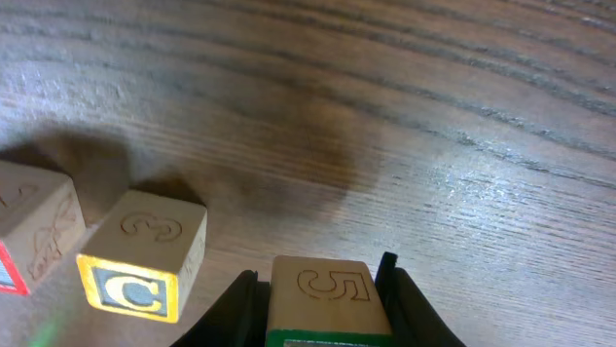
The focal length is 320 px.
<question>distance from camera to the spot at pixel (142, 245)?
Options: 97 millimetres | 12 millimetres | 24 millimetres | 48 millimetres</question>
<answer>97 millimetres</answer>
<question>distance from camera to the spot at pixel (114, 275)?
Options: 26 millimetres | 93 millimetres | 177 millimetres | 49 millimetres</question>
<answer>93 millimetres</answer>
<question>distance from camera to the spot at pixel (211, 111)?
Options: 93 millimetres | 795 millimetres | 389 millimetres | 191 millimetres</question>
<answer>93 millimetres</answer>
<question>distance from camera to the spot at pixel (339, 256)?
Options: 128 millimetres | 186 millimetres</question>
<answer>128 millimetres</answer>
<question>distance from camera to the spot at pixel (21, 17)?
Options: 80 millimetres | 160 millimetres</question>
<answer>80 millimetres</answer>
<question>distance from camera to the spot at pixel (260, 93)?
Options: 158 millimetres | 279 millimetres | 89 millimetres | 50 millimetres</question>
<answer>89 millimetres</answer>
